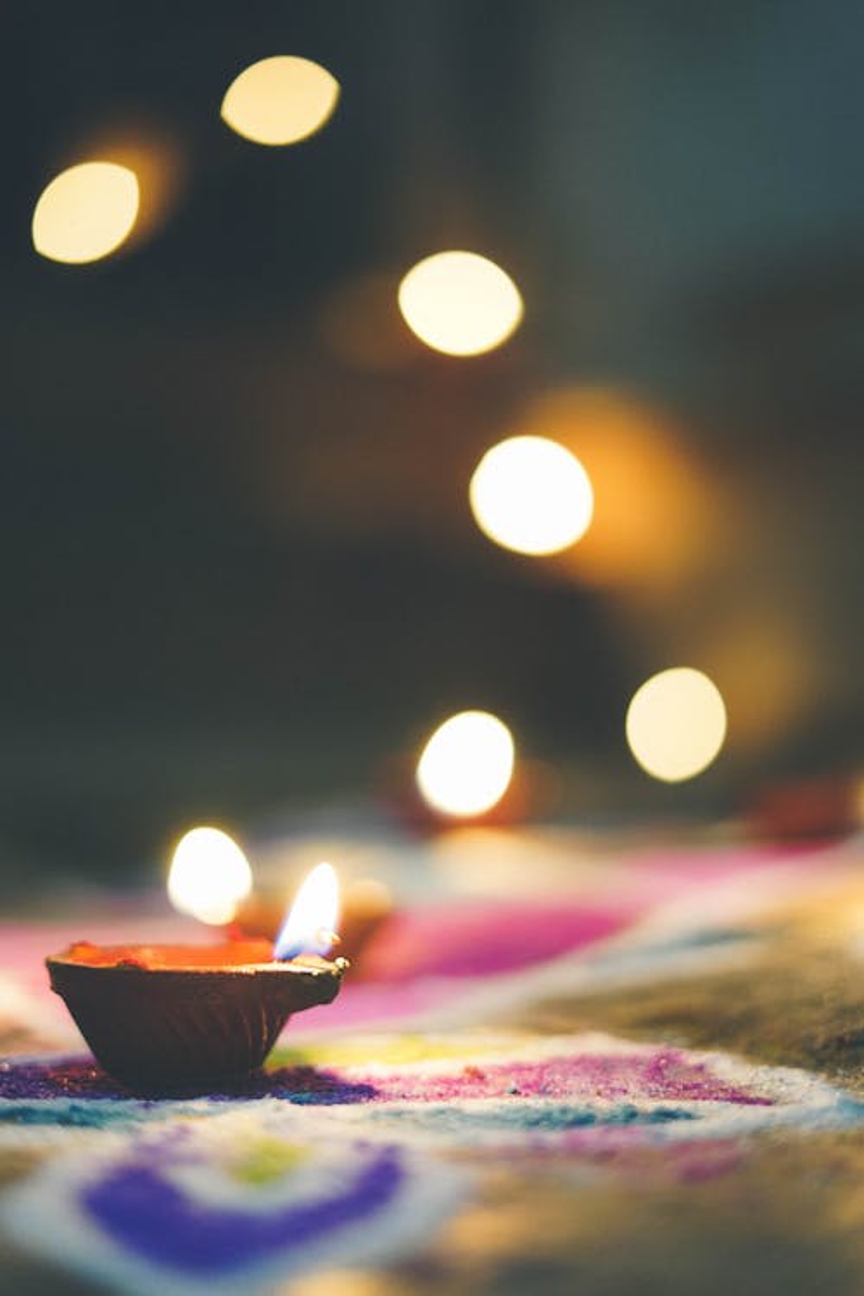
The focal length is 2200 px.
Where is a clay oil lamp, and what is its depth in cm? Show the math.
Position in the image: (199, 999)
Edges: (85, 1037), (344, 961)
Size in the image = √((344 − 85)² + (1037 − 961)²) = 270 px
Physical size ≈ 6.1 cm
Distance = focal length × physical size ÷ size in the image = 2200 × 6.1 ÷ 270 = 49.7 cm
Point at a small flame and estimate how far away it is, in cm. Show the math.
Position in the image: (310, 916)
Edges: (284, 961), (332, 868)
Size in the image = √((332 − 284)² + (961 − 868)²) = 105 px
Physical size ≈ 2.5 cm
Distance = focal length × physical size ÷ size in the image = 2200 × 2.5 ÷ 105 = 52.4 cm
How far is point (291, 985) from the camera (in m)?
0.494
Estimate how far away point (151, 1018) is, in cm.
48.7
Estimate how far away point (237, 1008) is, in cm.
49.0
